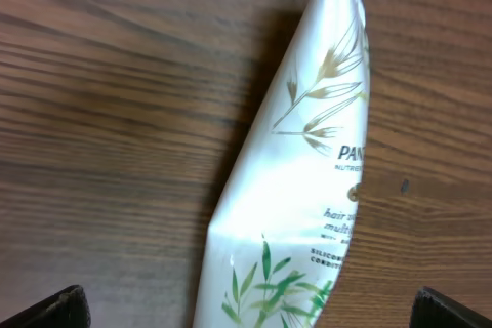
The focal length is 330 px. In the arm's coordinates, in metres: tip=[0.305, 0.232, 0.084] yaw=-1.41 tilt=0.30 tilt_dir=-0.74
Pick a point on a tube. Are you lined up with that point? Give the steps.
Tube: pixel (282, 223)
Spot straight below the gripper: (220, 234)
Offset right in the picture ≈ 0.023 m
Offset up in the picture ≈ 0.007 m
Picture right, in the arm's axes = (cos(yaw), sin(yaw)) = (cos(-1.41), sin(-1.41)) = (0.160, -0.987)
Picture up, in the arm's axes = (-sin(yaw), cos(yaw)) = (0.987, 0.160)
Move = offset right × picture right + offset up × picture up = 0.023 × (0.160, -0.987) + 0.007 × (0.987, 0.160) = (0.011, -0.022) m
Goal = tip + move = (0.305, 0.232) + (0.011, -0.022) = (0.316, 0.210) m
Distance to move = √(0.011² + (-0.022)²) = 0.025 m
Lined up (within 0.02 m)? 0.025 ≥ 0.02, so no
